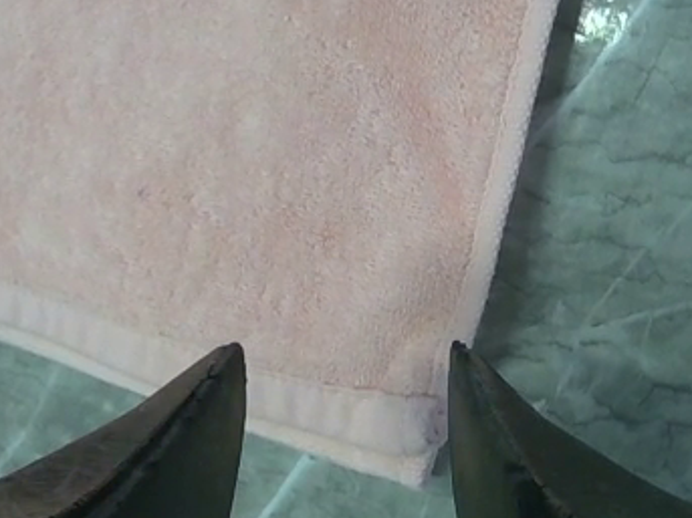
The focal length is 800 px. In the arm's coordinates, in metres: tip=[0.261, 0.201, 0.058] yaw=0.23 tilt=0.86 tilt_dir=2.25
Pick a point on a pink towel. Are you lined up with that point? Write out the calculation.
Pink towel: at (116, 81)
Where the gripper would land if it went straight down: (431, 330)
Error right in the picture ≈ -0.091 m
Error up in the picture ≈ 0.061 m
Picture right, in the arm's axes = (cos(yaw), sin(yaw)) = (cos(0.23), sin(0.23)) = (0.974, 0.228)
Picture up, in the arm's axes = (-sin(yaw), cos(yaw)) = (-0.228, 0.974)
Move = error right × picture right + error up × picture up = -0.091 × (0.974, 0.228) + 0.061 × (-0.228, 0.974) = (-0.103, 0.039) m
Goal = tip + move = (0.261, 0.201) + (-0.103, 0.039) = (0.158, 0.240) m
Length of the move = √((-0.103)² + 0.039²) = 0.110 m
Lined up (within 0.02 m)? 0.110 ≥ 0.02, so no
